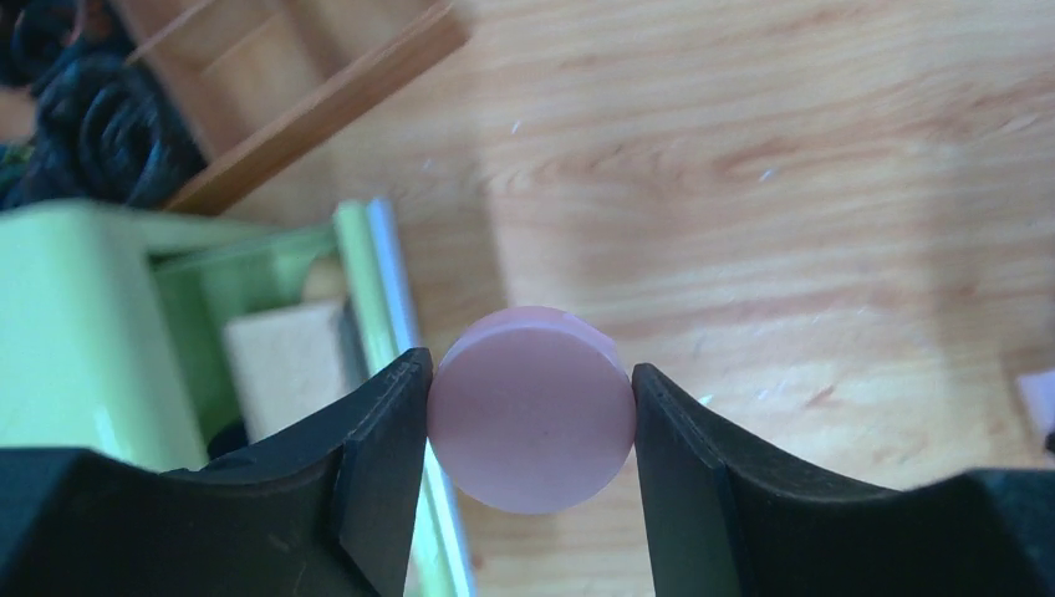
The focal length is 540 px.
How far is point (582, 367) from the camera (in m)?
0.13
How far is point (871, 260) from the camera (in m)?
0.34
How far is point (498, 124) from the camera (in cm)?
35.5
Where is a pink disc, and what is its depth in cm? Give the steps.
Position in the image: (533, 422)
Edge pixels: (531, 307), (531, 513)
Span in pixels = 513 - 307 = 206 px
Actual span ≈ 5.3 cm
Distance = focal length · actual span / span in pixels = 540 · 5.3 / 206 = 13.9 cm
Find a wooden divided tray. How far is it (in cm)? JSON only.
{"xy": [273, 67], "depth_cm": 36.3}
